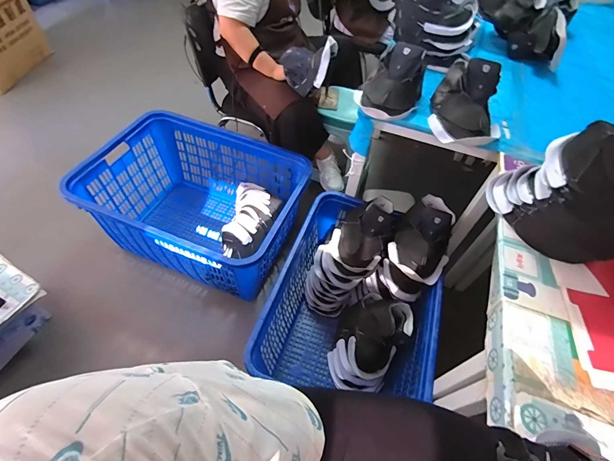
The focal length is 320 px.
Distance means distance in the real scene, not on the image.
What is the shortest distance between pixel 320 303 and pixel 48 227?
123.2 cm

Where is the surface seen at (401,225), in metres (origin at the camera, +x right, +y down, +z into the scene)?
(0.326, -0.017, 1.114)

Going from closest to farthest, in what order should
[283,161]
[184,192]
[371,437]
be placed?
[371,437], [283,161], [184,192]

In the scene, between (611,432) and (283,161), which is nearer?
(611,432)

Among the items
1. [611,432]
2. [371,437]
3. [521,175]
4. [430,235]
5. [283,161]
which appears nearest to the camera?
[371,437]

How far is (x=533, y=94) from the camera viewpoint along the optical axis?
109.9 centimetres

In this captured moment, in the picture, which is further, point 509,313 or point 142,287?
point 142,287

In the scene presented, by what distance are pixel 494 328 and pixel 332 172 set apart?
113.0cm

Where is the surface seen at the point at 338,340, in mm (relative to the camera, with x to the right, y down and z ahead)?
(123, 423, 1245)

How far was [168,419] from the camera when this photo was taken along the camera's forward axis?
8.62 inches

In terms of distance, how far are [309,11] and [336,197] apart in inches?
63.73

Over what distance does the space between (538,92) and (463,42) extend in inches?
12.41

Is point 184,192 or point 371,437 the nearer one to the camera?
point 371,437

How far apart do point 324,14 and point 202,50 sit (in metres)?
1.07

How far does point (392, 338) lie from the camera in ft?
3.48

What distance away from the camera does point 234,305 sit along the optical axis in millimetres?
1368

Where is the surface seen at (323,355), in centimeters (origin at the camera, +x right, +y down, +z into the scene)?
(6.6, 49.1, 127.3)

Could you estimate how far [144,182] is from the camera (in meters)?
1.54

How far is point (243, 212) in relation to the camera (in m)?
1.47

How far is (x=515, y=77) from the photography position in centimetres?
117.1

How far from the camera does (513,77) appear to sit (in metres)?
1.17

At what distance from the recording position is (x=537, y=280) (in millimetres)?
654

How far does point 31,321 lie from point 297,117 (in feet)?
4.17
